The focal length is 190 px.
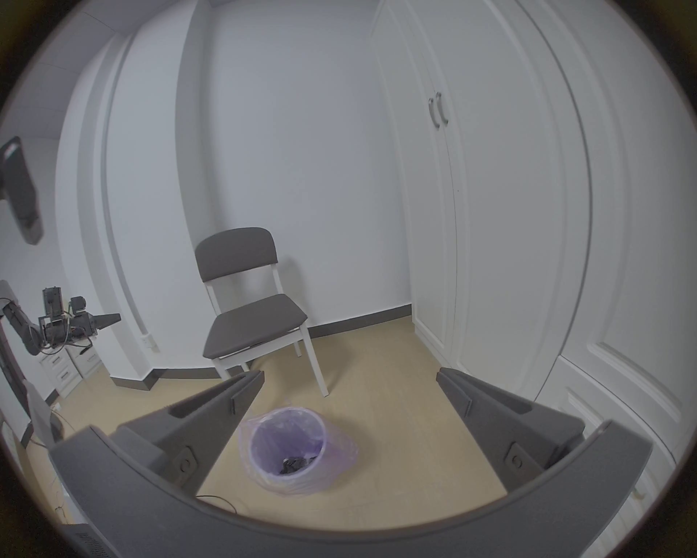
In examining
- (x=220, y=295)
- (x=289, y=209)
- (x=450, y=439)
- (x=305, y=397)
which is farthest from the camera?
(x=289, y=209)

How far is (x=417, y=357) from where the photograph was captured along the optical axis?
920 millimetres

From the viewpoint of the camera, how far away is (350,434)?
59.0 cm

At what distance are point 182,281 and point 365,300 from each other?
107.4 centimetres

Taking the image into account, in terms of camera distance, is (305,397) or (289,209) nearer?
(305,397)

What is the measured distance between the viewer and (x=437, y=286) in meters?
0.75

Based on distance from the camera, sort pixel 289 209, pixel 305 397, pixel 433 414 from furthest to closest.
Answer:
1. pixel 289 209
2. pixel 305 397
3. pixel 433 414

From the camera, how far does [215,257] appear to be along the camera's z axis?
756mm

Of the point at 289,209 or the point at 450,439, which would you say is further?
the point at 289,209

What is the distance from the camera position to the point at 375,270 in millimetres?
1184

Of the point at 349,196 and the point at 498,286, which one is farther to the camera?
the point at 349,196

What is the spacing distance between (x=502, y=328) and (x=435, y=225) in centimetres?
43.2

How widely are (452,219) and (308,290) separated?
2.912ft

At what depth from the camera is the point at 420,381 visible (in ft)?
2.54

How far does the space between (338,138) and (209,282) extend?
1030mm

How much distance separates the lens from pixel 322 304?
1203 millimetres

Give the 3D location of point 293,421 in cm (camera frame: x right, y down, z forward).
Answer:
(-16.0, 41.8, 46.2)

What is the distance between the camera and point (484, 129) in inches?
12.39

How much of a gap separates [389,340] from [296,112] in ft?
4.80

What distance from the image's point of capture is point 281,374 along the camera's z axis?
95.6 centimetres

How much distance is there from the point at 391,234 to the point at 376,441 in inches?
41.51

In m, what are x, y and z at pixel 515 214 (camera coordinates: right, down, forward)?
(0.376, -0.144, 0.321)

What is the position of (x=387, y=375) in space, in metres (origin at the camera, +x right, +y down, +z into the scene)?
(0.196, 0.472, 0.854)
